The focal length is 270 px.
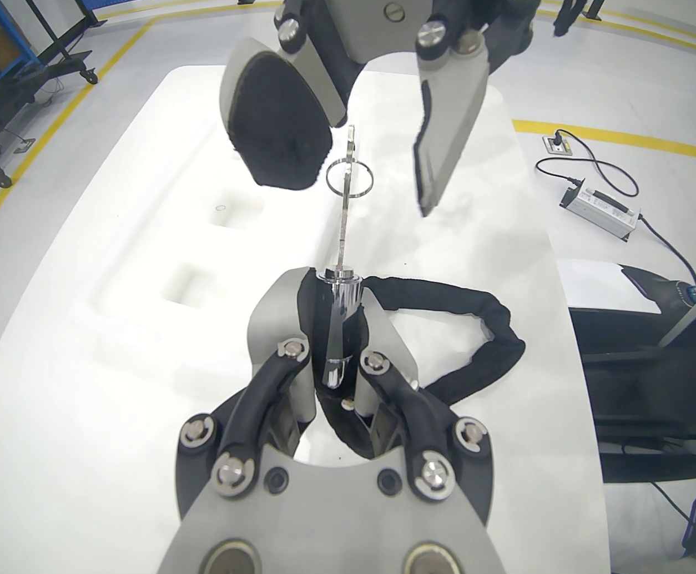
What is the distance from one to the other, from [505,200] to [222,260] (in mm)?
348

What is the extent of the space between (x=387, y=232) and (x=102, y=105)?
2227 mm

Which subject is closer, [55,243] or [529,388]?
[529,388]

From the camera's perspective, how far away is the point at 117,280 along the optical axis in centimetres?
23.5

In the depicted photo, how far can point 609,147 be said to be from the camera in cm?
129.2

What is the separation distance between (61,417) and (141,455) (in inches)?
3.54

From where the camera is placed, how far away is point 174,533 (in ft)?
0.59

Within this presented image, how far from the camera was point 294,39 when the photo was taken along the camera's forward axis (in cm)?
9.5

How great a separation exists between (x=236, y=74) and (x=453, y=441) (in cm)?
13.7

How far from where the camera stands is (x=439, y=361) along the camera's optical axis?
0.25 m

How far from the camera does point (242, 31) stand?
1.85 meters

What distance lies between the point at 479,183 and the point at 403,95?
215 millimetres

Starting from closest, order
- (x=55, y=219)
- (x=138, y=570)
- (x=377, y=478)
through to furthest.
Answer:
(x=377, y=478) < (x=138, y=570) < (x=55, y=219)

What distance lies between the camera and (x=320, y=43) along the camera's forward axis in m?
0.11

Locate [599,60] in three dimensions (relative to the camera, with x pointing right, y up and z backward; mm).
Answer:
(1710, 1540, -1689)

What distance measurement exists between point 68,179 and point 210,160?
5.174 feet

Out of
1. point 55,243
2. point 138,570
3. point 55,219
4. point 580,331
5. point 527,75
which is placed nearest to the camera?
point 138,570

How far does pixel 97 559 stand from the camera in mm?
164

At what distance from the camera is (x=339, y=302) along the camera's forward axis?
0.11m

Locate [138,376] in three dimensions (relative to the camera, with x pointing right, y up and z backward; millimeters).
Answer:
(-194, -83, -228)

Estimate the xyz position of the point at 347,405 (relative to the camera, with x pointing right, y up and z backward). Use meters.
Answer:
(0.000, -0.050, -0.111)

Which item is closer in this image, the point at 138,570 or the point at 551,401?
the point at 138,570

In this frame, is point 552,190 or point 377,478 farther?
point 552,190
